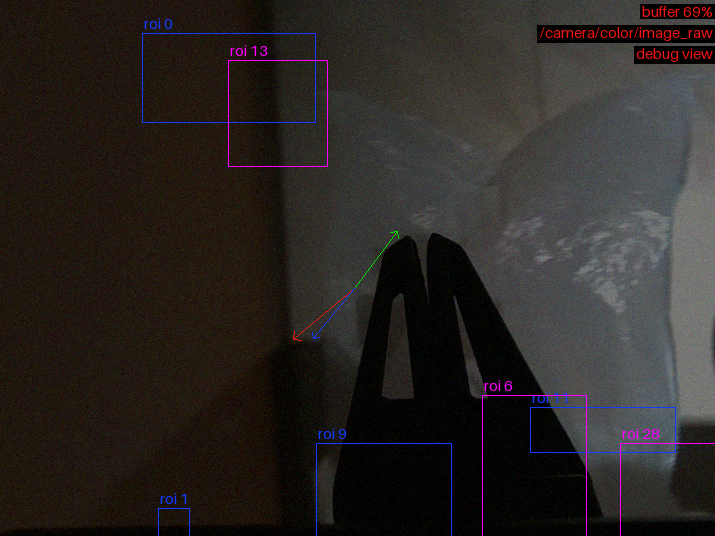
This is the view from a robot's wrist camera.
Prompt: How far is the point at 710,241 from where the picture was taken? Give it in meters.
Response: 0.442 m.

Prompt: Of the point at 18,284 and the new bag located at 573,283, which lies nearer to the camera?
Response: The point at 18,284.

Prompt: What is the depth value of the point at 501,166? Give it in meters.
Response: 0.501 m.

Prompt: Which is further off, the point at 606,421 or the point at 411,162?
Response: The point at 411,162.

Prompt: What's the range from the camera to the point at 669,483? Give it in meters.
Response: 0.438 m.

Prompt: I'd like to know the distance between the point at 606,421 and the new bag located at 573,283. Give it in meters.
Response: 0.137 m.

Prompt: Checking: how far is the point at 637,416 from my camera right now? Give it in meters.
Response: 0.447 m.

